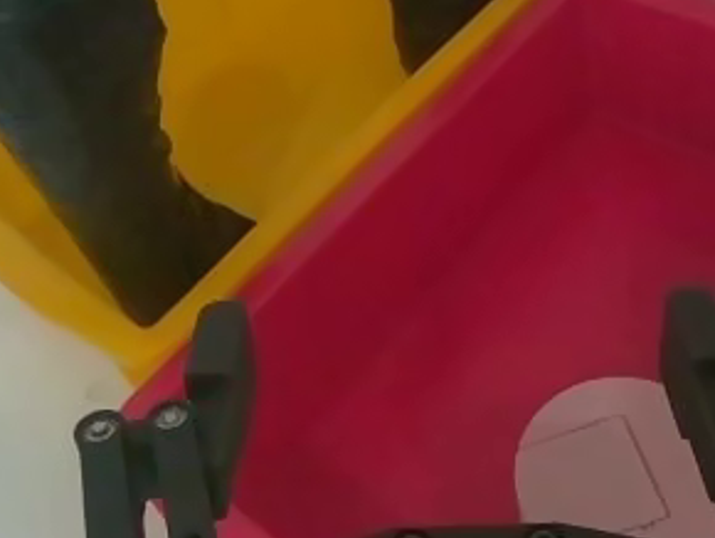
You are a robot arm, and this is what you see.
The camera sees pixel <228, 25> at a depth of 0.469 m.
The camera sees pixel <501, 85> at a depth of 0.343 m.
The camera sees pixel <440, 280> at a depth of 0.366 m.
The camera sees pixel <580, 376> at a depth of 0.334 m.
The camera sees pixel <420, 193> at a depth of 0.334 m.
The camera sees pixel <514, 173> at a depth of 0.374 m.
